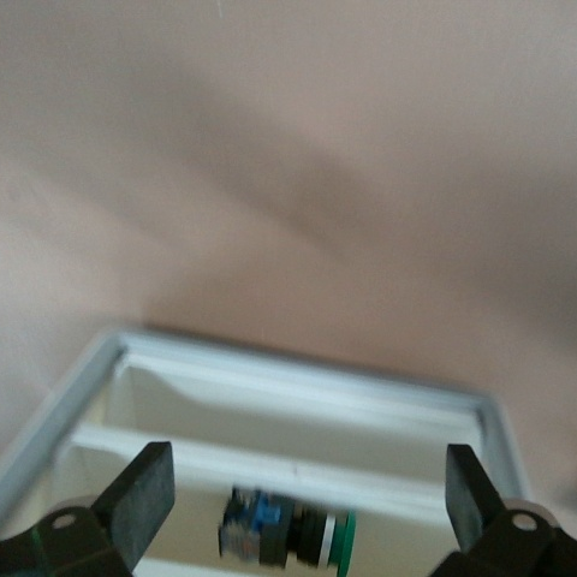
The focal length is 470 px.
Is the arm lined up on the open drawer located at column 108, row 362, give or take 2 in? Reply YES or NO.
NO
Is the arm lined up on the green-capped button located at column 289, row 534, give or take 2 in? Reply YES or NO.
NO
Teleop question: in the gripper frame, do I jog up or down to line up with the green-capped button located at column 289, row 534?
down
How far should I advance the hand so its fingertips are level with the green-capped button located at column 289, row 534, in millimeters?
99 mm
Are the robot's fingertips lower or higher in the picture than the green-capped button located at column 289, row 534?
higher
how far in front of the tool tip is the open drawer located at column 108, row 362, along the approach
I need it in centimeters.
14.4 cm
